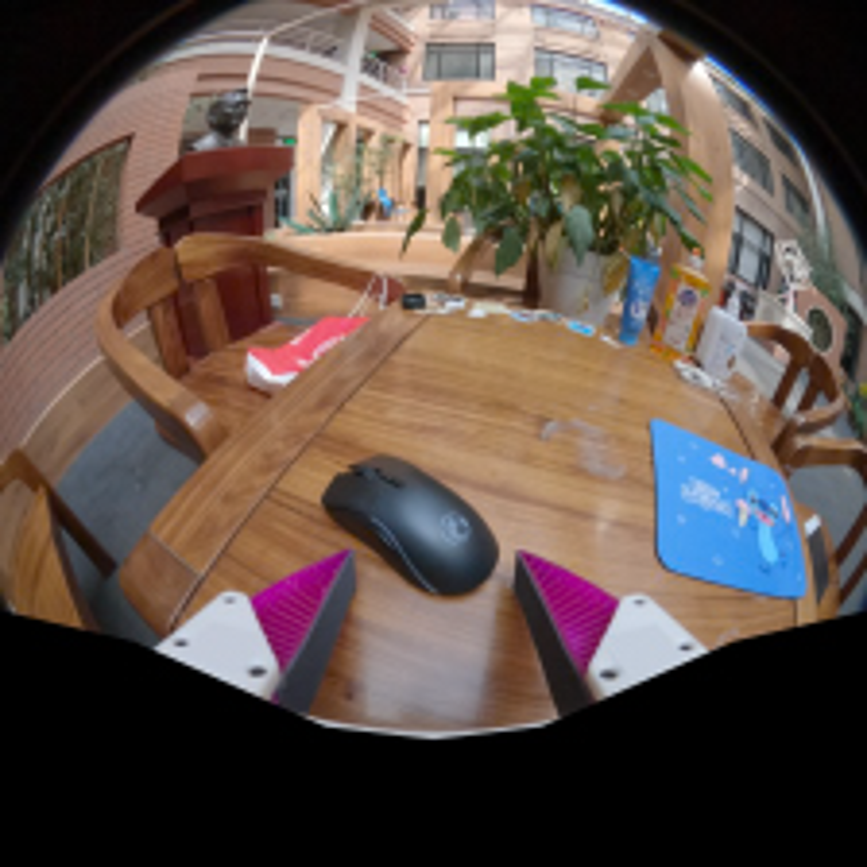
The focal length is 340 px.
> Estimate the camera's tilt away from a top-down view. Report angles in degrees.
about 50°
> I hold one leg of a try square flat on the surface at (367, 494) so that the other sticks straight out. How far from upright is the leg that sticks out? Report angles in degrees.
about 23°
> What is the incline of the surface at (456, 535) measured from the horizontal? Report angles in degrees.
about 26°
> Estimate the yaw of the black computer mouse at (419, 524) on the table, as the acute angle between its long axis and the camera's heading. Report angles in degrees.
about 57°
